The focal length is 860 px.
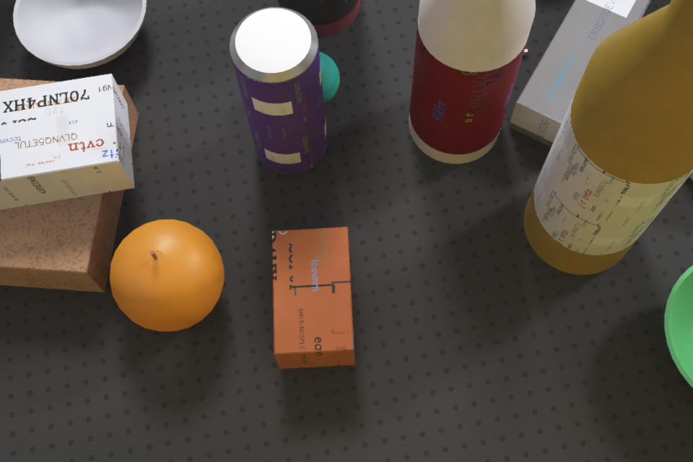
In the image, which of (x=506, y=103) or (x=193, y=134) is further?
(x=193, y=134)

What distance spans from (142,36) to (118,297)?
0.767 feet

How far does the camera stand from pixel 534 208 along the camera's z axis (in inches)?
22.40

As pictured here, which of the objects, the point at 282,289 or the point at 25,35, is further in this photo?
the point at 25,35

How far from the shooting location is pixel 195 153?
633 millimetres

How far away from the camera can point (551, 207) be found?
0.54 meters

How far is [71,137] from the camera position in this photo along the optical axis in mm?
545

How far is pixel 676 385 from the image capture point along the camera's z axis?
1.844 feet

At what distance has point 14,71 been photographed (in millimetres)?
662

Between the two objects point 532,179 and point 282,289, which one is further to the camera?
point 532,179

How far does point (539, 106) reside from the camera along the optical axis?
1.962 ft

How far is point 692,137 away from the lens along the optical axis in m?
0.41

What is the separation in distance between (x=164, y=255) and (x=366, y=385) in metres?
0.16

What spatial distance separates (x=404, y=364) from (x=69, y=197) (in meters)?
0.25

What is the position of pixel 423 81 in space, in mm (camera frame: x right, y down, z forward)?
(49, -96, 550)

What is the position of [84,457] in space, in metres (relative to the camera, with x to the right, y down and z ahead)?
(-0.169, 0.146, 0.554)

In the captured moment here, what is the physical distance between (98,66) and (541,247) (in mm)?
361
